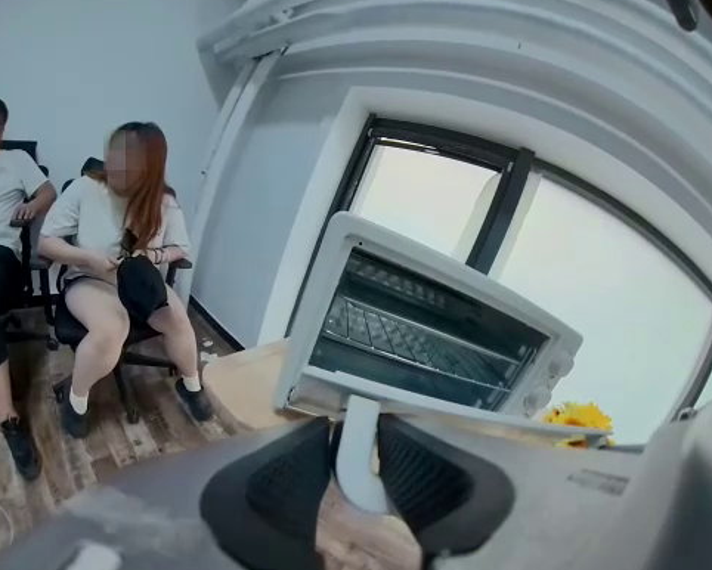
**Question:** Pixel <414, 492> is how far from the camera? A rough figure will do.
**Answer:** 68 millimeters

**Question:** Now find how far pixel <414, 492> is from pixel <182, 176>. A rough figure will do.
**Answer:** 1971 millimeters

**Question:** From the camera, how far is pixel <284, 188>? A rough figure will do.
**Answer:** 1176 millimeters

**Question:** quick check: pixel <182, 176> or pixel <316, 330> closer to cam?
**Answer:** pixel <316, 330>

